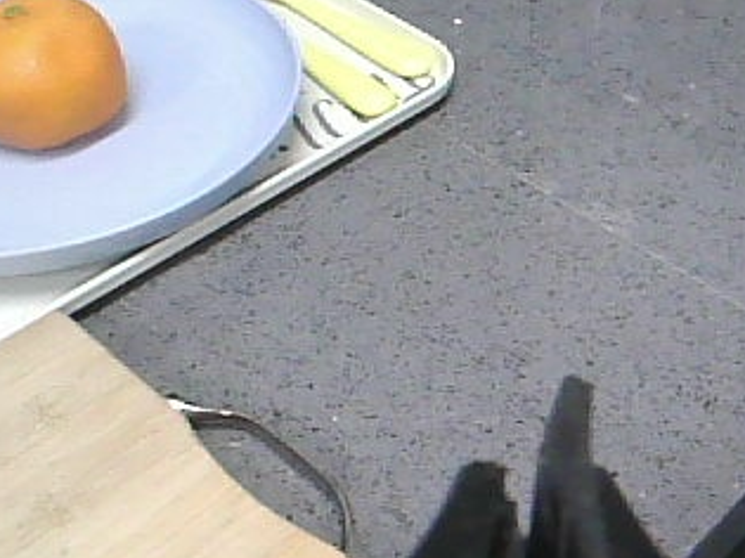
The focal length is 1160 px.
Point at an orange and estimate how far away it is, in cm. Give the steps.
Pixel: (36, 76)
Opposite edges: (1, 1), (71, 140)
Size in pixels = √((71 − 1)² + (140 − 1)²) = 156 px
Real size ≈ 6.6 cm
Distance from the camera = focal length × real size ÷ size in pixels = 1160 × 6.6 ÷ 156 = 49.1 cm
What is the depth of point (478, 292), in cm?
48.3
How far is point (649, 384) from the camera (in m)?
0.45
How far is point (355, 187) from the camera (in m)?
0.53
